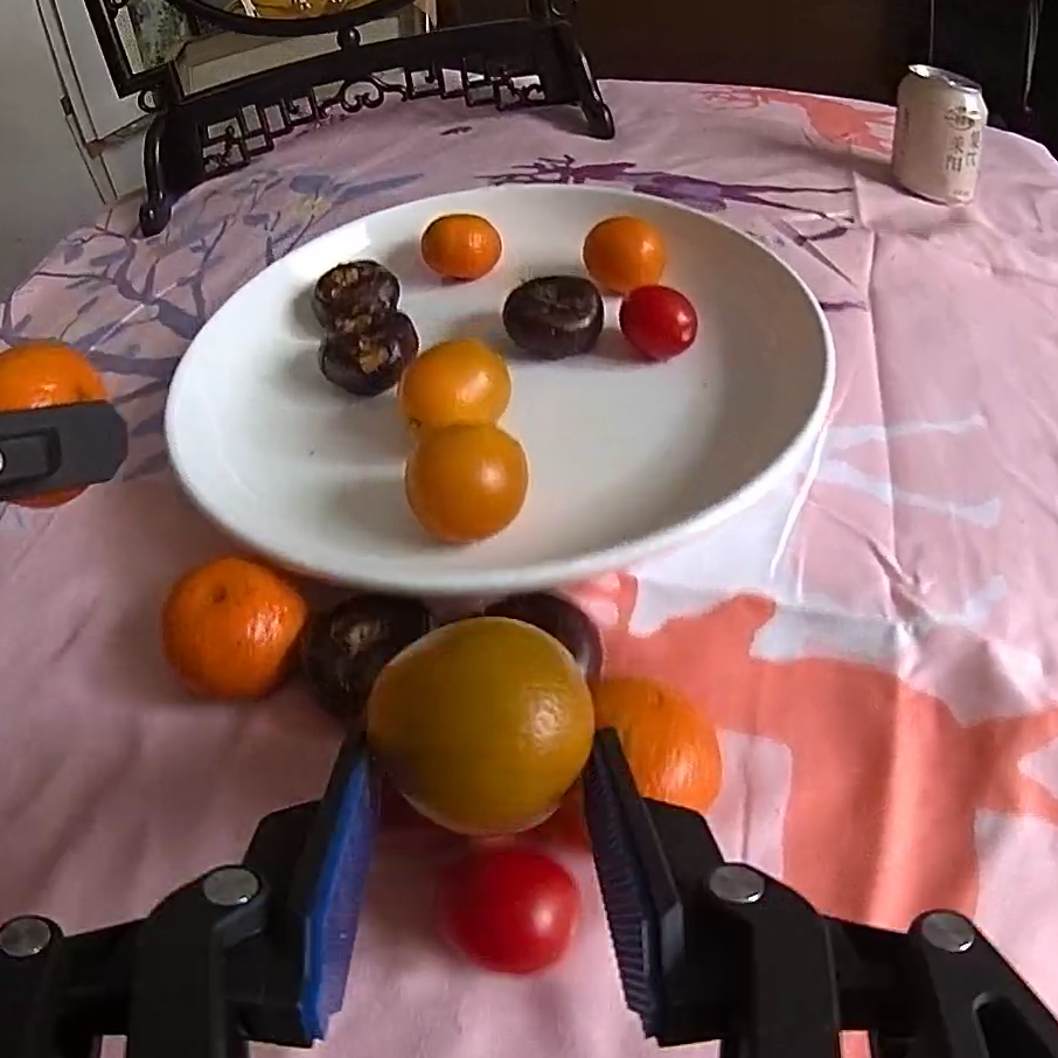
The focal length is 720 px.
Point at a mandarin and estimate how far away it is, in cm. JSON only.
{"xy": [230, 626], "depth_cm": 19.0}
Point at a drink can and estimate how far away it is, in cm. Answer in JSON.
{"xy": [941, 133], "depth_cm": 33.0}
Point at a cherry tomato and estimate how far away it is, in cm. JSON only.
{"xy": [658, 320], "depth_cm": 25.6}
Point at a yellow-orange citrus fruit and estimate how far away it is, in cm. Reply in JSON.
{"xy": [484, 724], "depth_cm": 10.3}
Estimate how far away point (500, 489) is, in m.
0.206
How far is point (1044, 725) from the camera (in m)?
0.151
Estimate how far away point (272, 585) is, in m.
0.198
